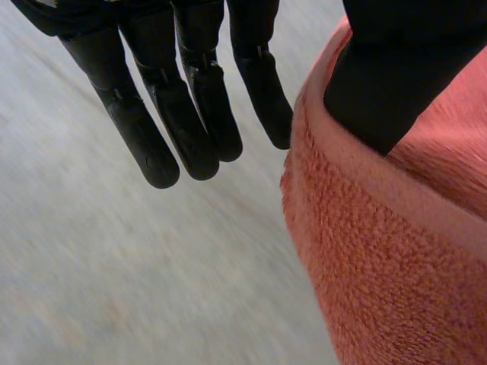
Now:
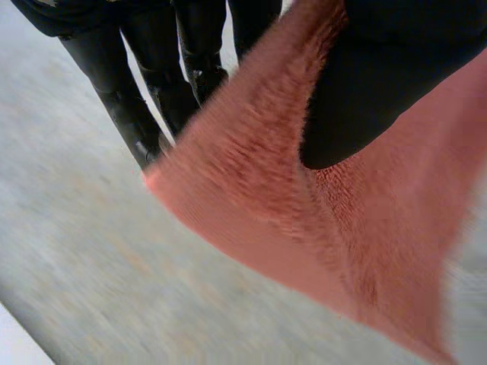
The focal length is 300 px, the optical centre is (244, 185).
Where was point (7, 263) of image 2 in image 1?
out of view
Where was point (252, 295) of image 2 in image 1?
[118, 324]
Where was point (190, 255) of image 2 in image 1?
[47, 278]
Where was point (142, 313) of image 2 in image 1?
out of view
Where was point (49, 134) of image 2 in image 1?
out of view
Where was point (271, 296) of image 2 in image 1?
[141, 325]
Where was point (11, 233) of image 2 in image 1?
out of view
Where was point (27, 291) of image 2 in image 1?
out of view
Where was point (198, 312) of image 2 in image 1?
[47, 349]
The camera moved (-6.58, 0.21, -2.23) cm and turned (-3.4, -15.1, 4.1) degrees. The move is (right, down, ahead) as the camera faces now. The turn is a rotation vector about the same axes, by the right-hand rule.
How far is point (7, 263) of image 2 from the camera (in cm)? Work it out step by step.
In image 1: out of view, so can't triangulate
Depth by eye ≈ 58.3 cm
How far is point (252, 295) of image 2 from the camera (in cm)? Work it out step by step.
In image 1: (118, 324)
Lens distortion: small
Without the rotation = (118, 324) rotated by (3.4, 15.1, -4.1) degrees = (214, 300)
Disparity in x = 214 - 252 = -38 px
Pixels from centre = 214 - 244 = -30 px
Depth = (focal length × move right - pixels from centre × move ahead) / disparity = (300 × (-6.58) - (-30) × (-2.23)) / (-38) = (-1974 - 66.9) / (-38) = -2040.9 / (-38) = 53.7 cm
